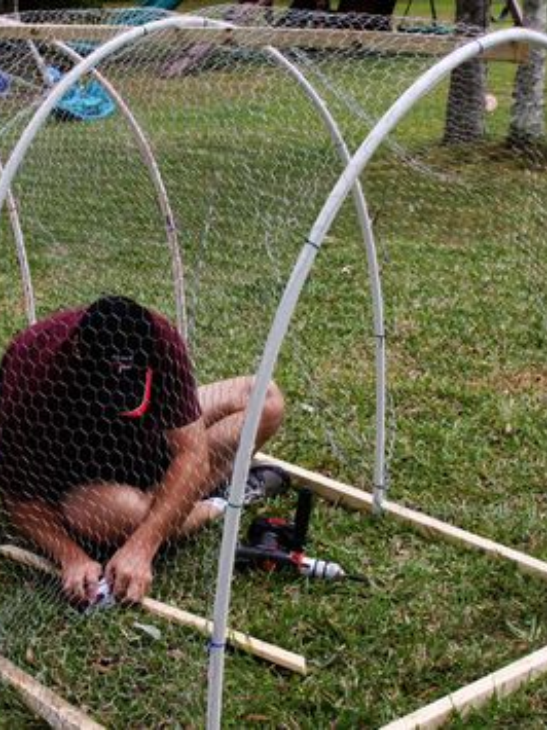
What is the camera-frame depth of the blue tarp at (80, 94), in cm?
526.2
